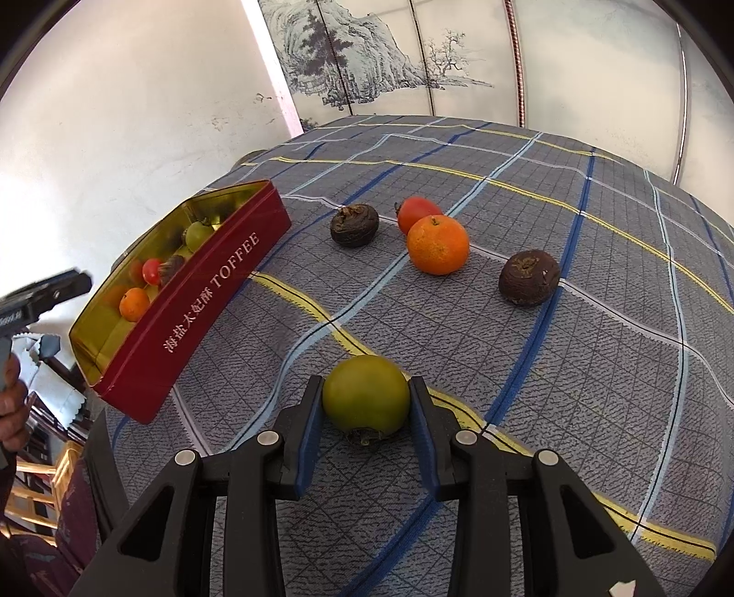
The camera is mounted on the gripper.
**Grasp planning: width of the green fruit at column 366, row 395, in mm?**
around 35 mm

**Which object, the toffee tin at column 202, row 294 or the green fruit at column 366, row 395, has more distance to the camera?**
the toffee tin

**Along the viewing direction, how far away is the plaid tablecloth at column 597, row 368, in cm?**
around 10.9 cm

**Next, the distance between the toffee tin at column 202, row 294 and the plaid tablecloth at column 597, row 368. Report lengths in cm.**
around 25.5 cm

